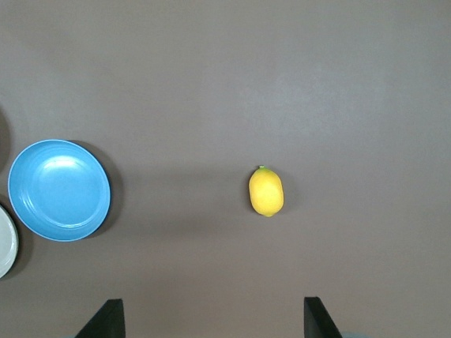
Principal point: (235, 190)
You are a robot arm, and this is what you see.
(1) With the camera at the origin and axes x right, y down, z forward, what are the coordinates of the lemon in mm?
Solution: (54, -10, 537)
